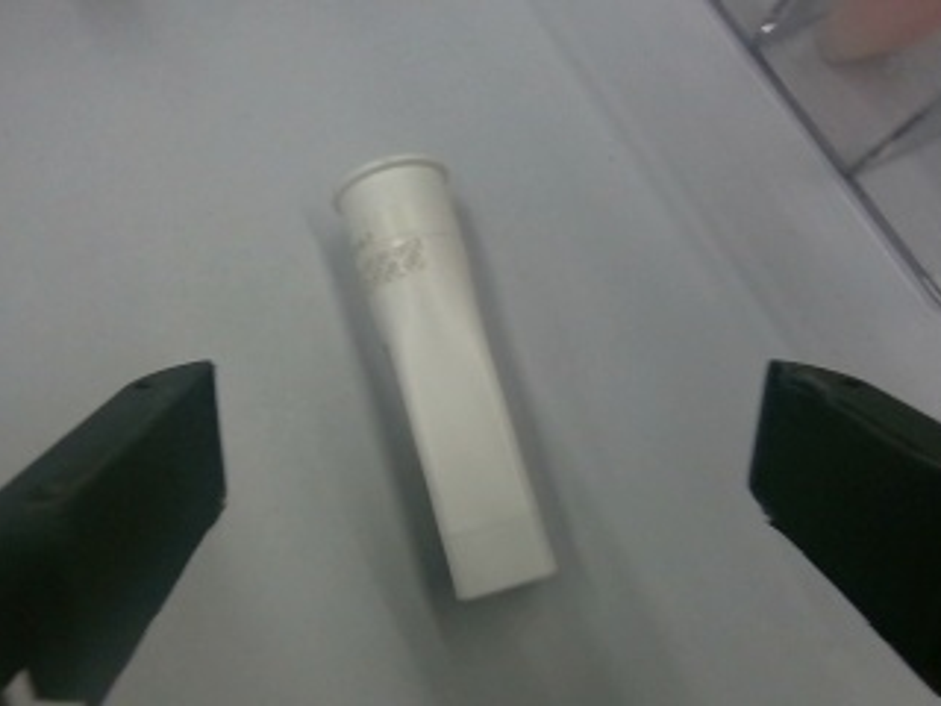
Compute the depth of the white tube in camera coordinates. In meters, please. 0.133m.
what length is the white tube
In meters, please. 0.093m.
For my lab report, what is the width of the white tube, in meters? 0.020m.
